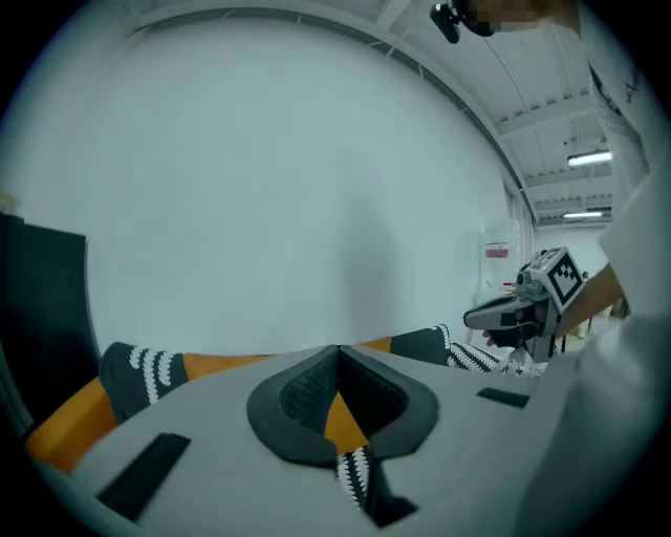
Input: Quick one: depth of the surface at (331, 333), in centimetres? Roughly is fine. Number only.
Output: 54
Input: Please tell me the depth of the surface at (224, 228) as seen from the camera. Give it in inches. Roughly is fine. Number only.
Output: 16
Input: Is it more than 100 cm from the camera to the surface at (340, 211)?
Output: No
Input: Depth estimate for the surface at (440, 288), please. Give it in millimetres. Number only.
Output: 766
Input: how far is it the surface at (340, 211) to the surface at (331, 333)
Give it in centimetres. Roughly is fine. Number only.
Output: 43
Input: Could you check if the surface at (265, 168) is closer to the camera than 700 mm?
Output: Yes
